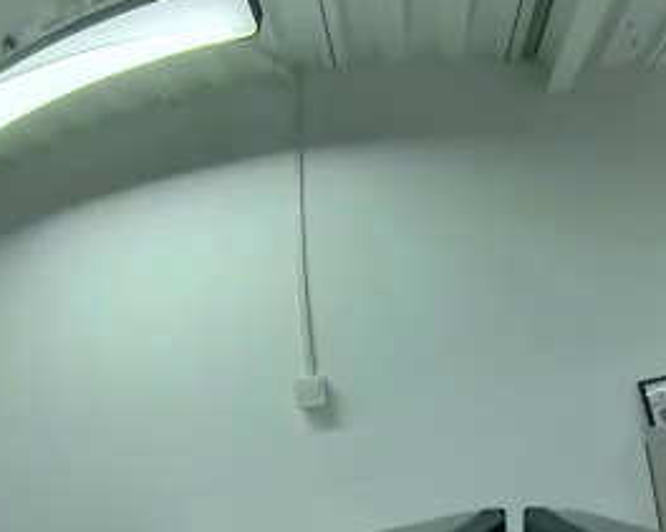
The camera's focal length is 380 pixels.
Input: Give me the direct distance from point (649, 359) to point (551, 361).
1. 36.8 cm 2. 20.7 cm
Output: 1
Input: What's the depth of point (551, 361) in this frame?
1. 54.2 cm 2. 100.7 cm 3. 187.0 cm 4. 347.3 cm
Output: 2
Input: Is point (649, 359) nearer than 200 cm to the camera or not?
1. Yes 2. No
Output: 1
